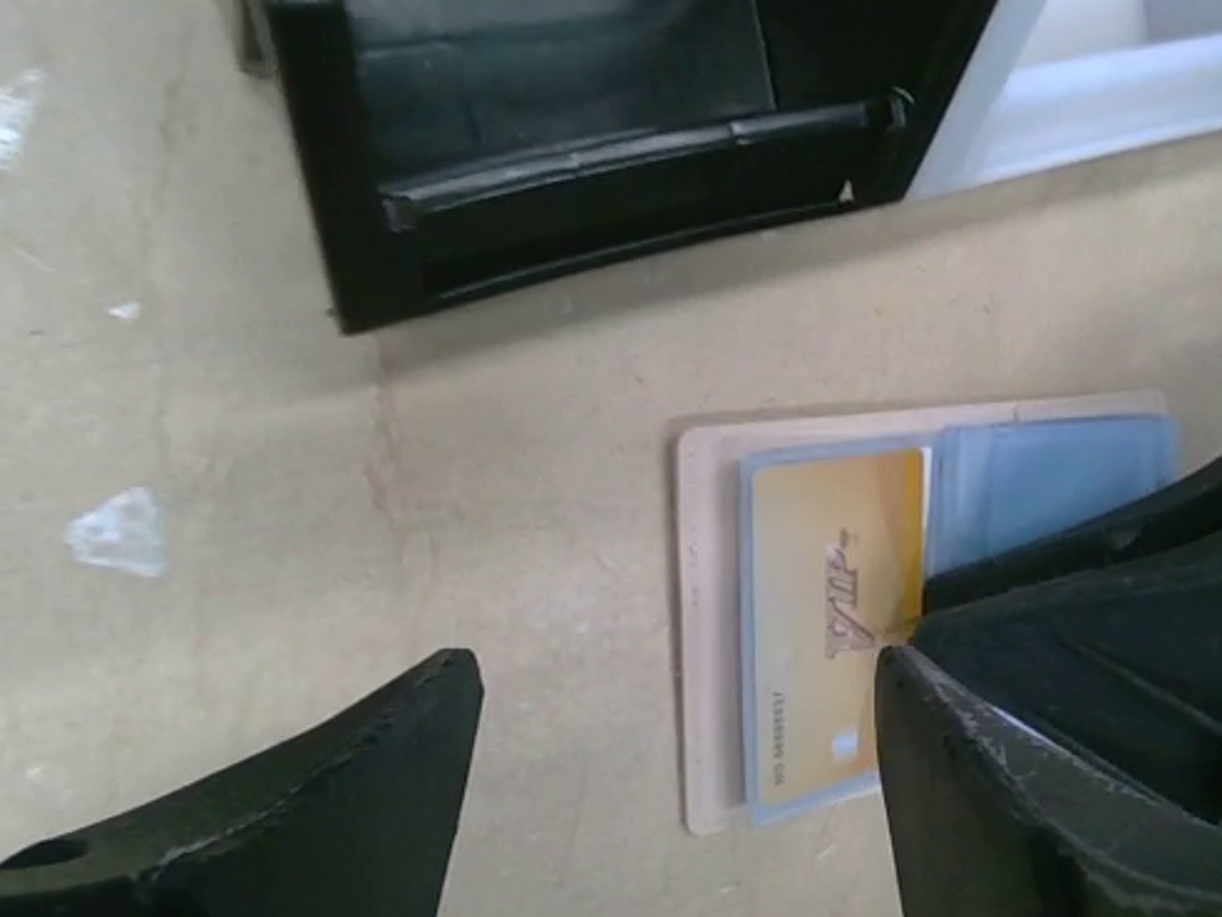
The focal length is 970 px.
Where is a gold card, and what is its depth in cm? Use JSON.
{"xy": [833, 560], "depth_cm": 25.2}
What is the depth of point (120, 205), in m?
0.173
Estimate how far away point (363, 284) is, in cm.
15.4
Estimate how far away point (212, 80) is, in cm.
17.7
